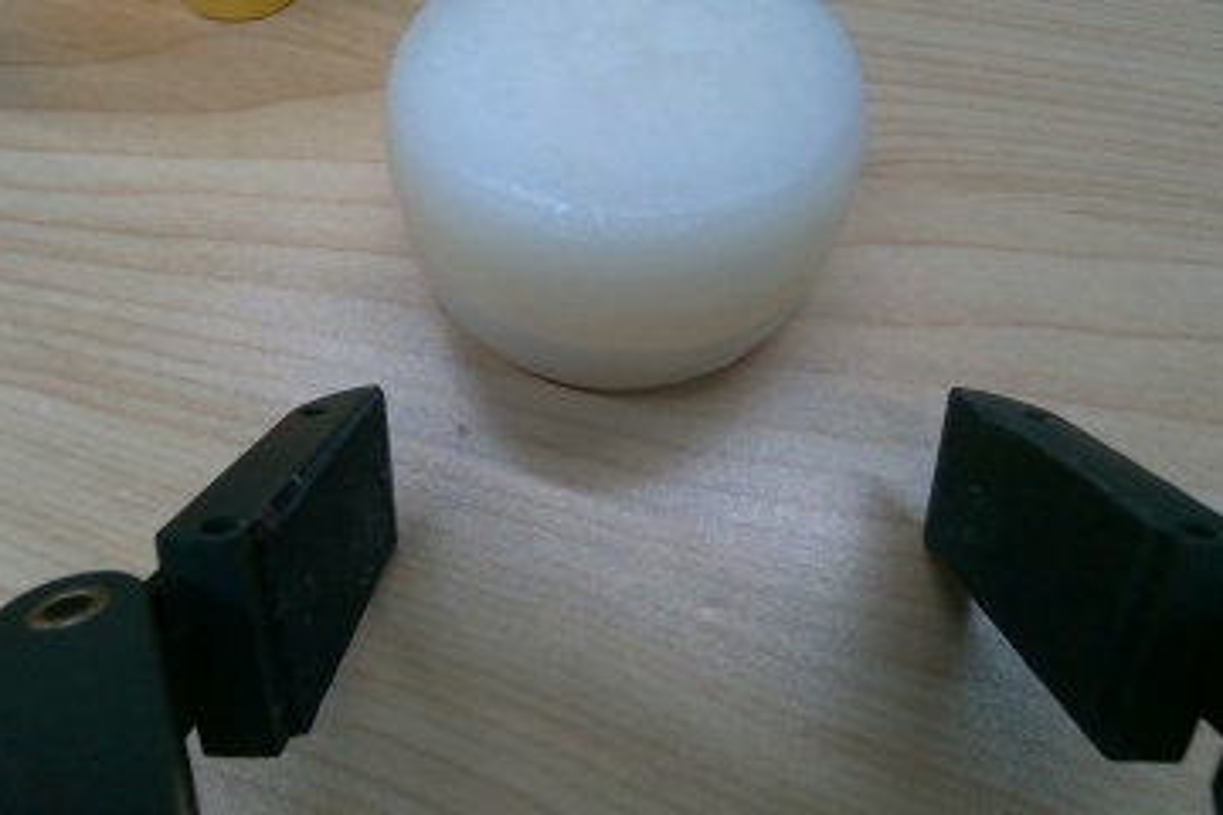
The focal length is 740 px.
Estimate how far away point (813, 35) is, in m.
0.098
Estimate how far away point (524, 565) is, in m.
0.103
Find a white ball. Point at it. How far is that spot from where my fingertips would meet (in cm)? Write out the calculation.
Where the fingertips would meet: pixel (658, 450), depth ≈ 11.2 cm
White ball: pixel (630, 134), depth ≈ 8.8 cm
Ahead = object depth - fingertip depth = 8.8 - 11.2 = -2.4 cm
Right of the fingertips ≈ -0.5 cm
Down from the fingertips ≈ -3.9 cm
Distance = √(ahead² + right² + down²) = √((-2.4)² + (-0.5)² + (-3.9)²) = 4.6 cm
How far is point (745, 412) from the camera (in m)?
0.113
